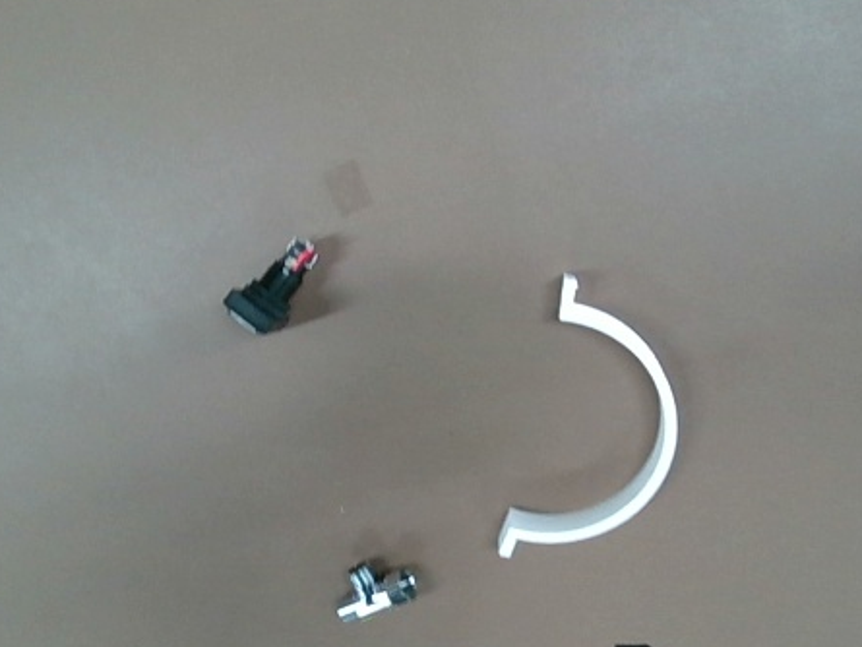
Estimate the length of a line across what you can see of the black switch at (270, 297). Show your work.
Real size ≈ 6.3 cm
Edge pixels: (240, 323), (316, 260)
Size in the image = √((316 − 240)² + (323 − 260)²) = 99 px
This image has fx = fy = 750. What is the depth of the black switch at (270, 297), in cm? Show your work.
Depth = focal length × real size ÷ size in the image = 750 × 6.3 ÷ 99 = 47.7 cm
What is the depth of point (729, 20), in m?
0.42
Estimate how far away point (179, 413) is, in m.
0.53
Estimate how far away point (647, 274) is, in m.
0.46
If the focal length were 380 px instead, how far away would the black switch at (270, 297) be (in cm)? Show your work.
Depth = focal length × real size ÷ size in the image = 380 × 6.3 ÷ 99 = 24.2 cm
